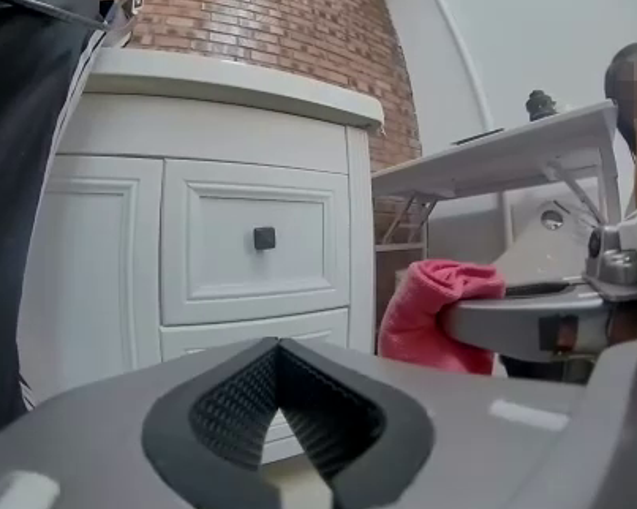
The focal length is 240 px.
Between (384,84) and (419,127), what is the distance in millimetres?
314

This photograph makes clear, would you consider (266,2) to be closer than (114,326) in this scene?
No

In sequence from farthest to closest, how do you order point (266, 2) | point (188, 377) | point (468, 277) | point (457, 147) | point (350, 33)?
point (350, 33)
point (266, 2)
point (457, 147)
point (468, 277)
point (188, 377)

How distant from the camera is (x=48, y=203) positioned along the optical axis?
0.18m

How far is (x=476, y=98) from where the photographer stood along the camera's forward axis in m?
0.97

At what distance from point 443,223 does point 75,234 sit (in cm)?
133.7

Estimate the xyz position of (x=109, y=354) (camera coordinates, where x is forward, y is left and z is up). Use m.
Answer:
(0.233, 0.263, -0.144)

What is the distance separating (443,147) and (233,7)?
4.073 feet

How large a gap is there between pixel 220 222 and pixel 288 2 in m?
1.30

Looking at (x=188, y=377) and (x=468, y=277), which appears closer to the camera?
(x=188, y=377)

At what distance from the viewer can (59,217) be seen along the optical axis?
19.0 cm

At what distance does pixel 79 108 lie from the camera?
183 millimetres

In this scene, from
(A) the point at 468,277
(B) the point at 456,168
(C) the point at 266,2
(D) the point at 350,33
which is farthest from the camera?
(D) the point at 350,33

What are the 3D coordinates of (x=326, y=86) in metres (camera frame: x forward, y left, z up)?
(0.330, -0.022, 0.268)

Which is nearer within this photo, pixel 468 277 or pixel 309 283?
pixel 468 277

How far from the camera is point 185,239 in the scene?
0.910 ft

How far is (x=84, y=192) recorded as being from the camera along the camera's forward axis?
0.671 ft

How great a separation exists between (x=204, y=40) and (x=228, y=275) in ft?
3.18

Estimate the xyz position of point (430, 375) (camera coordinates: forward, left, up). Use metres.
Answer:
(0.080, -0.040, -0.043)

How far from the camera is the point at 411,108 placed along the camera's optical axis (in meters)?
1.22

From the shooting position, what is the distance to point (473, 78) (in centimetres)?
93.5

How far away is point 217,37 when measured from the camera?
2.158 ft

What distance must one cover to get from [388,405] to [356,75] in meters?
1.34
